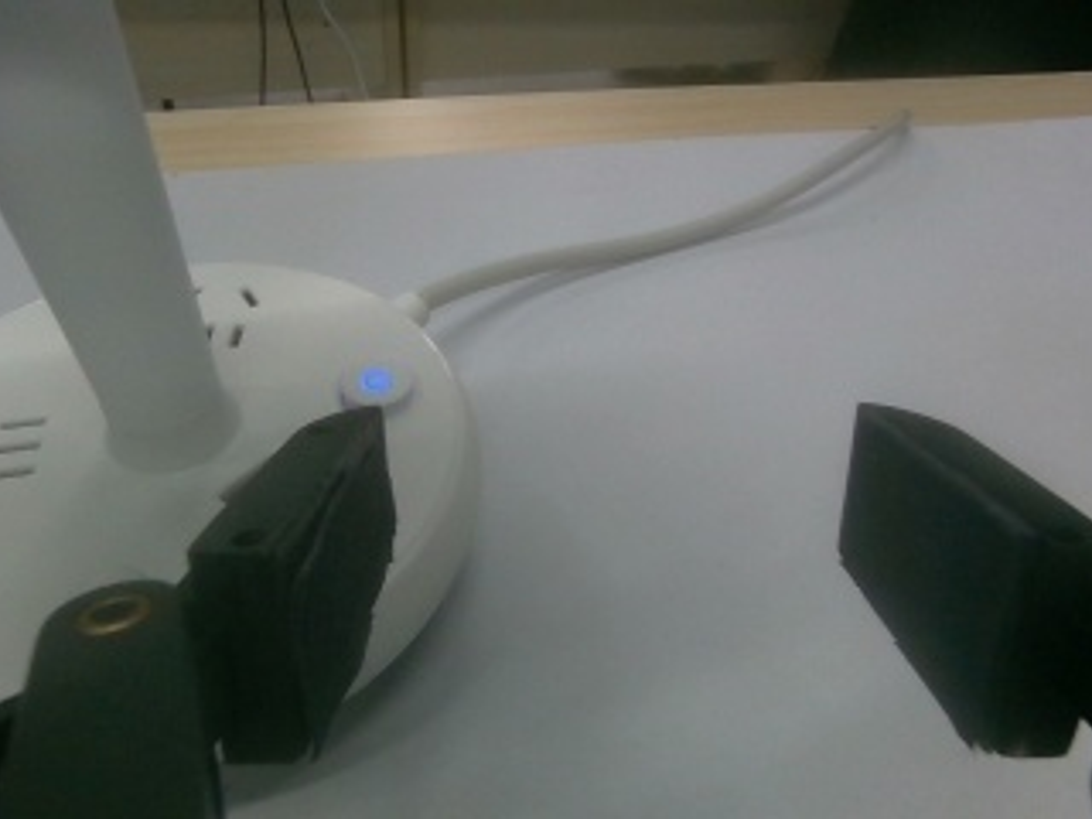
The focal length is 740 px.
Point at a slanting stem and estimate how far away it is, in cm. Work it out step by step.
Position in the image: (80, 206)
Edges: (19, 245), (159, 175)
Span in pixels = sqrt((159 - 19)**2 + (245 - 175)**2) = 157 px
Actual span ~ 2.2 cm
Distance from the camera = focal length * actual span / span in pixels = 740 * 2.2 / 157 = 10.4 cm
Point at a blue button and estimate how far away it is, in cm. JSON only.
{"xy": [373, 377], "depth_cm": 15.6}
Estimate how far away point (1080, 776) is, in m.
0.140
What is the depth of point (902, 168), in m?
0.319
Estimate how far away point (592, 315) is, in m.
0.227
